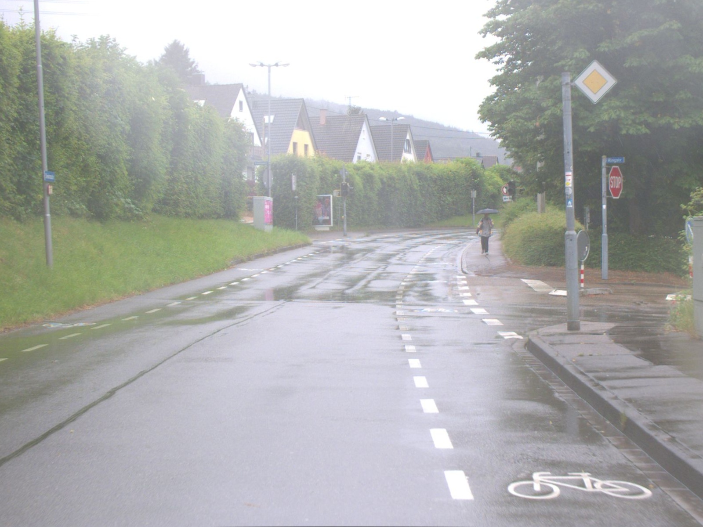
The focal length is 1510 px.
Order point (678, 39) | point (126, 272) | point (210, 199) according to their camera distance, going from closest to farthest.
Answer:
point (126, 272)
point (678, 39)
point (210, 199)

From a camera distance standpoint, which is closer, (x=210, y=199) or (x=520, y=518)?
(x=520, y=518)

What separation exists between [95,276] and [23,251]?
71.2 inches

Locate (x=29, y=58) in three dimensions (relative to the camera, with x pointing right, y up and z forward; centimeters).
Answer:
(-691, 437, 3219)

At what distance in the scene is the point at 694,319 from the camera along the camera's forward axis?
19.1 meters

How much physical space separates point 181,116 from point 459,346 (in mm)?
36741

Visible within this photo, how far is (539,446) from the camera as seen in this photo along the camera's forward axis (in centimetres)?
1037

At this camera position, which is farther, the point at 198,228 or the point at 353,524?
the point at 198,228

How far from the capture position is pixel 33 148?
3431 centimetres

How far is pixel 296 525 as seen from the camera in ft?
24.9

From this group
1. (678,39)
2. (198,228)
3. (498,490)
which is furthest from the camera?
(198,228)

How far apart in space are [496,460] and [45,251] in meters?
22.7

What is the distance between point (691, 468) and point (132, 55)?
133ft

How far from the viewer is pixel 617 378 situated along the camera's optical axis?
44.1 ft

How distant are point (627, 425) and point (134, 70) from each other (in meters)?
35.5

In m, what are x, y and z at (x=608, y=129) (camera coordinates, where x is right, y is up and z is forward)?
(7.43, 3.85, 43.55)

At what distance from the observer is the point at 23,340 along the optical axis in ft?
79.9

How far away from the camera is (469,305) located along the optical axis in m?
27.5

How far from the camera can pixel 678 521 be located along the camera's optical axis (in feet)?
26.0

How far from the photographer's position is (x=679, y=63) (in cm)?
4136

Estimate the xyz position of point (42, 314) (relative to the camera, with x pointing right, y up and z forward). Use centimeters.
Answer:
(-503, -83, 2450)

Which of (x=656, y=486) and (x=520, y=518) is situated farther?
(x=656, y=486)

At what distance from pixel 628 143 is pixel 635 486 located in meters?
35.6
